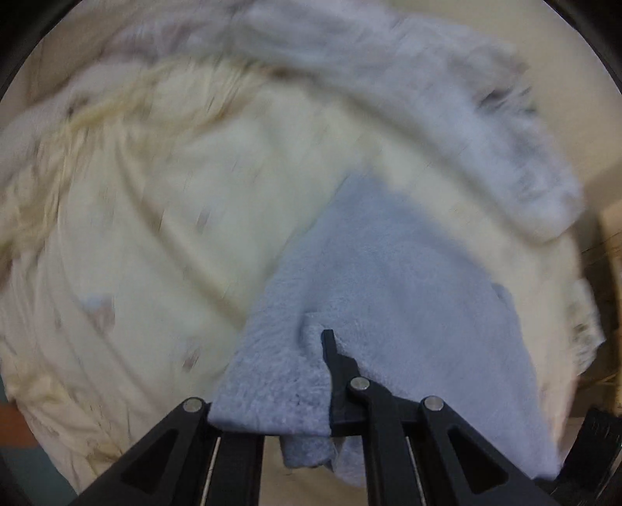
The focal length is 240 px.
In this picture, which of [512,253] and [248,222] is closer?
[248,222]

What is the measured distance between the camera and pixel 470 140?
352mm

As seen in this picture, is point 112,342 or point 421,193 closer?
point 112,342

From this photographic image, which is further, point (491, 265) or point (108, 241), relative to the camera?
point (491, 265)

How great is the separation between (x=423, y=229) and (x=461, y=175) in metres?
0.170

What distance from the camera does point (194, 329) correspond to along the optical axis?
0.214 meters

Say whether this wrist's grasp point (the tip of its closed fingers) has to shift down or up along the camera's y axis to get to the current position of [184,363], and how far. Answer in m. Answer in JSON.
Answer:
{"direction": "down", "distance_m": 0.056}

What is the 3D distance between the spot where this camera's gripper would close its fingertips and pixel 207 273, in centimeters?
15.2

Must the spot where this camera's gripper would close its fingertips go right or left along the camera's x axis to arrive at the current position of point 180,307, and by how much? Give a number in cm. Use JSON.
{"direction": "left", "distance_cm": 13.3}

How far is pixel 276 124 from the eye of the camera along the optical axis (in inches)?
12.33

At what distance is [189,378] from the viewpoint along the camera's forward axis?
196 mm

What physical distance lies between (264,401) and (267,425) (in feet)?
0.033

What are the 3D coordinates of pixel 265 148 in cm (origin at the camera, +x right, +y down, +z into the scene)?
(-6.4, -16.8, 29.6)

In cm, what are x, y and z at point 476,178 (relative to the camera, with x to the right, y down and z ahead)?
(31.0, -17.5, 35.0)

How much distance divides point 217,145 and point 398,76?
1.268 feet

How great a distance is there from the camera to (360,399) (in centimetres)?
7.7

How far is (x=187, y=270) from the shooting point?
22.8cm

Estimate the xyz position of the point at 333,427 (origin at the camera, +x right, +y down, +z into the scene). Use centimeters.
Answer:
(0.7, 5.3, 6.8)

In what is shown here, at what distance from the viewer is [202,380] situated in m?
0.199

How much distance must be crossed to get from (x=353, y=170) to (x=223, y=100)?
0.249 meters

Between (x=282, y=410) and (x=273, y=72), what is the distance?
1.659 feet

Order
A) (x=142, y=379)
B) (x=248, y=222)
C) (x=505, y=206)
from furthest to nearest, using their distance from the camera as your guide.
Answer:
(x=505, y=206)
(x=248, y=222)
(x=142, y=379)

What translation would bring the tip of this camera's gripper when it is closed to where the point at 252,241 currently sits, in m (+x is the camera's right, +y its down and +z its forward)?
(-0.064, -0.067, 0.124)

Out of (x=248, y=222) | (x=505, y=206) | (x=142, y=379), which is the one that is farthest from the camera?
(x=505, y=206)

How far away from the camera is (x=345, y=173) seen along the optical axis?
313 millimetres

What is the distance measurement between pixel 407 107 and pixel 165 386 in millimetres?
549

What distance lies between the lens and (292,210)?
0.277 metres
